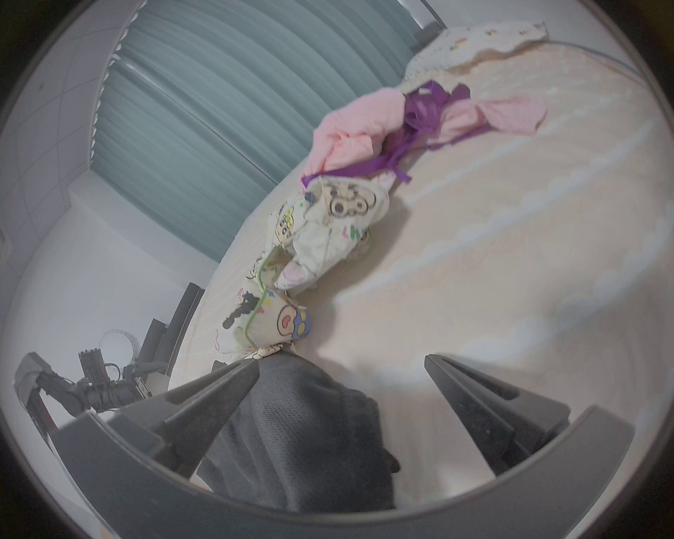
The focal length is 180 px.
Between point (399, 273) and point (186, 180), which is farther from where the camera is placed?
point (186, 180)

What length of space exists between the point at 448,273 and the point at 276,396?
0.134 meters

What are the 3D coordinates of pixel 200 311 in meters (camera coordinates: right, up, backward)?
(-0.641, -0.195, -0.728)

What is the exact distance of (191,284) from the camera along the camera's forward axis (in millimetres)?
2017

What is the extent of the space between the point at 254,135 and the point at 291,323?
1655mm

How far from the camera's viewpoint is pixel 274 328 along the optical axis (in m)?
0.132

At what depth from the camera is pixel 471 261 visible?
0.102 m

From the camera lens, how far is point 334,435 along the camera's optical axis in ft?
0.231

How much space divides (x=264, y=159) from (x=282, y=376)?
67.23 inches

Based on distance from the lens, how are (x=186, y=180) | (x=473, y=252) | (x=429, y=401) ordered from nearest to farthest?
(x=429, y=401), (x=473, y=252), (x=186, y=180)

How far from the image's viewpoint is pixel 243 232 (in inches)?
40.67

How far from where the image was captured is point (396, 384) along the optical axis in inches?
3.76

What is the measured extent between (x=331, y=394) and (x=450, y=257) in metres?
0.118

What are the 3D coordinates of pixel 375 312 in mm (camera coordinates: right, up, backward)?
(30, -32, -135)

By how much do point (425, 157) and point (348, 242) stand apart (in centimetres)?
16.9

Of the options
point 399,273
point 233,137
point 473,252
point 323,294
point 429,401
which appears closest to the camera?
point 429,401

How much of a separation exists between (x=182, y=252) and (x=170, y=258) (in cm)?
19.2

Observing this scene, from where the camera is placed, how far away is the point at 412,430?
0.074m

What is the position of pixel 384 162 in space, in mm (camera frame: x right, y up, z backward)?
(60, 133, -201)

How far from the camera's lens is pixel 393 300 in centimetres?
13.0

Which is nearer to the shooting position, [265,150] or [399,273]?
[399,273]

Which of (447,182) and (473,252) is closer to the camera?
(473,252)

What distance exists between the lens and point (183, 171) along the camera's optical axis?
4.441 feet
